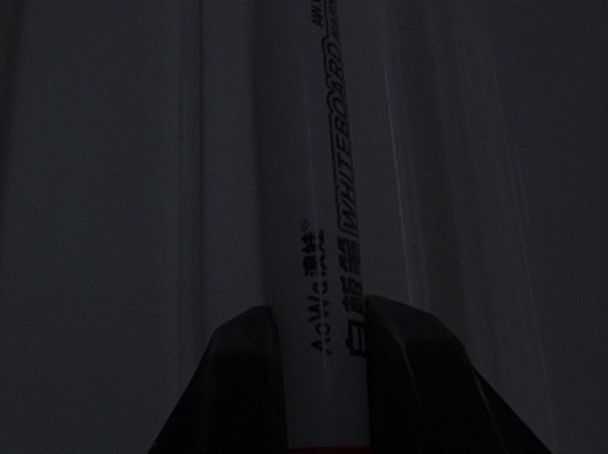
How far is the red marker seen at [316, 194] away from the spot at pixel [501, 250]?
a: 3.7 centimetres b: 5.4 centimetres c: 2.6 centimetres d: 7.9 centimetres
b
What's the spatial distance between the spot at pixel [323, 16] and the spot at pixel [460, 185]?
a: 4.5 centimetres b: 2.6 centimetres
a
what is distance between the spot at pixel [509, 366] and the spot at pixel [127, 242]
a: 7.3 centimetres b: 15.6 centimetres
a
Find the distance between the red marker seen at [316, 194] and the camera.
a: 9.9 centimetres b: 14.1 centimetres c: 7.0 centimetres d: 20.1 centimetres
a
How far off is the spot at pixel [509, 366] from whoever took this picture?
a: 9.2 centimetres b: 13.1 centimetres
b
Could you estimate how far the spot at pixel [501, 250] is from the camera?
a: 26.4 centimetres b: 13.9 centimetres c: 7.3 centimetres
b
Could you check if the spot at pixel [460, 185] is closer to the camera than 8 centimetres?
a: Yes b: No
b
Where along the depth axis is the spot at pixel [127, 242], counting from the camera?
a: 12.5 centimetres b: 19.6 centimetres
a
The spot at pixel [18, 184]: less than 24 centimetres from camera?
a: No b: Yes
b
